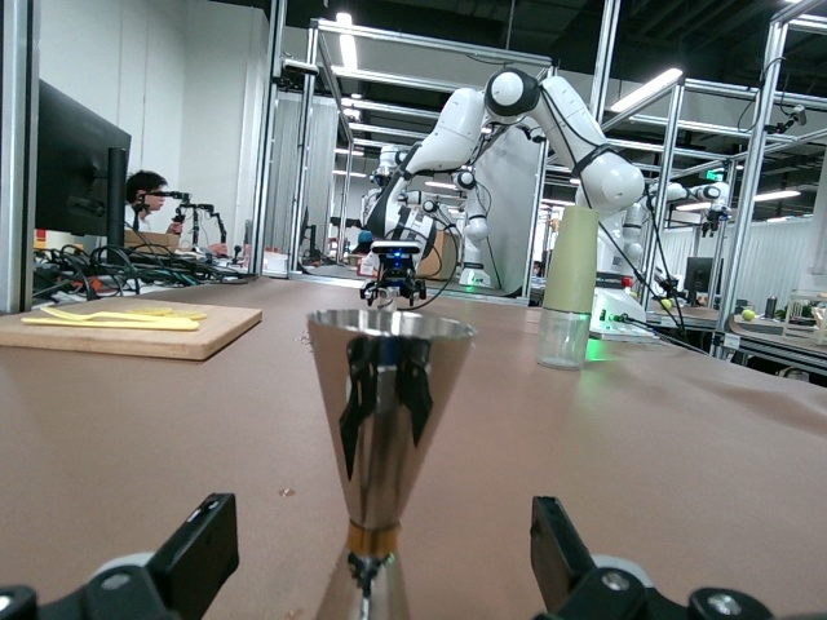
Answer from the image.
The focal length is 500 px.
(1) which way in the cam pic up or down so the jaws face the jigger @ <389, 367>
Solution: up
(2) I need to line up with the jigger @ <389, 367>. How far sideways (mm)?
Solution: 3 right
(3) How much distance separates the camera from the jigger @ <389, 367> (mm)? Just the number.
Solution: 124
